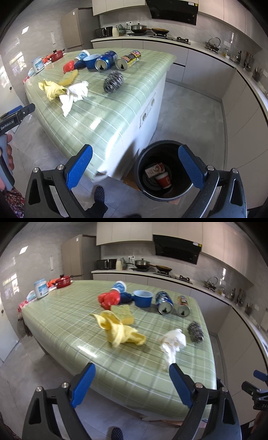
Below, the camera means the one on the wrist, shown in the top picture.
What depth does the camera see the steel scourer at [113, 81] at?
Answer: Looks like 24.7 cm.
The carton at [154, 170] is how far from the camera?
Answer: The depth is 48.7 cm.
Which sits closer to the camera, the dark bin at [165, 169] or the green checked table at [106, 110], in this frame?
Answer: The green checked table is the nearer one.
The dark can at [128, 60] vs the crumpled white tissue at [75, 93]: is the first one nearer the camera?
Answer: no
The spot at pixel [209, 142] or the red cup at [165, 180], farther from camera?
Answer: The spot at pixel [209, 142] is the more distant one.
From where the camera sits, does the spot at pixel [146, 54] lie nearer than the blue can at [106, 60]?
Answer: no
